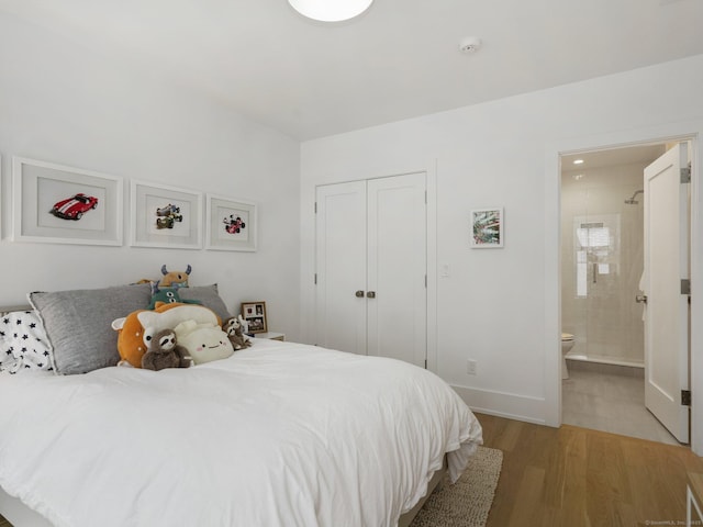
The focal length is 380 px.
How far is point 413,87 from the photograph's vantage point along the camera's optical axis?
2.91m

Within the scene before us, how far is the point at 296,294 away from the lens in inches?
163

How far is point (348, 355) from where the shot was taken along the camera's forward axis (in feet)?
7.08

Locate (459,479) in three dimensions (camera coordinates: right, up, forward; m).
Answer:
(0.61, -1.23, 2.17)

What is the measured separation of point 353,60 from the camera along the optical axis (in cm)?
253

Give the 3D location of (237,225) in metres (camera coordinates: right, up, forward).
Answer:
(-1.02, 0.34, 3.44)

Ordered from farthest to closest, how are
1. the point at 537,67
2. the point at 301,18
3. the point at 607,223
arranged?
the point at 607,223, the point at 537,67, the point at 301,18

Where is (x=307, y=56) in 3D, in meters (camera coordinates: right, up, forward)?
(-0.29, 1.35, 2.49)

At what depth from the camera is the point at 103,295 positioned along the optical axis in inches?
83.6

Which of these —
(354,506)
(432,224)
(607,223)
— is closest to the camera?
(354,506)

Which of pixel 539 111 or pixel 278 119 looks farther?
pixel 278 119

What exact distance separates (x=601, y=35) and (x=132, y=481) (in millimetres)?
3069

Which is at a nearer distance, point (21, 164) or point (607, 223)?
point (21, 164)

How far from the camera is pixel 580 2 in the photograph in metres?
1.96

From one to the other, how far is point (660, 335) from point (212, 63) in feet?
12.7

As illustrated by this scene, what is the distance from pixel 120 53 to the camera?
250cm

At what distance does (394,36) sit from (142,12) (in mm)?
1406

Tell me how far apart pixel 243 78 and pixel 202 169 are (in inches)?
31.3

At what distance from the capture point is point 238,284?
3.45 m

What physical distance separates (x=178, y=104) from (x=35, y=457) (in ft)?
8.15

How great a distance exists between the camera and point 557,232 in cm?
290

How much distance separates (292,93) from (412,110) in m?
1.04

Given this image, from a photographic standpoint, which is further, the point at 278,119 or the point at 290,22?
the point at 278,119
